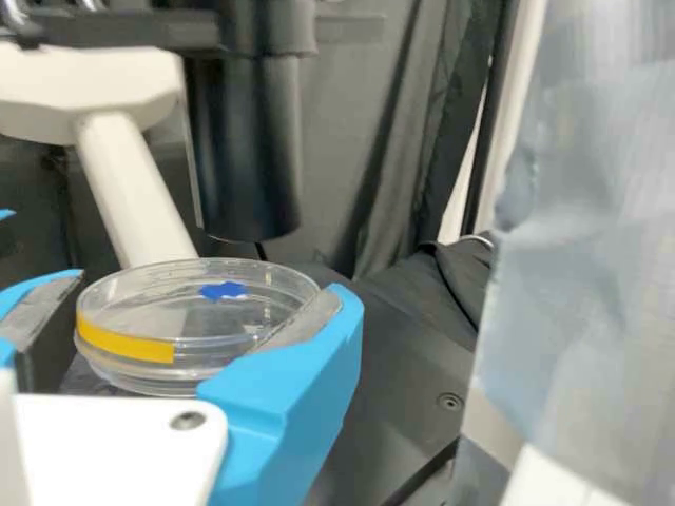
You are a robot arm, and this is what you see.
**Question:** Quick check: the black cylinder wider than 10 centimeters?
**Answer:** no

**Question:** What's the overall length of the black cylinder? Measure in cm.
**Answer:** 6.9

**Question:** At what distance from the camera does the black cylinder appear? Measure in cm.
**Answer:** 16.7

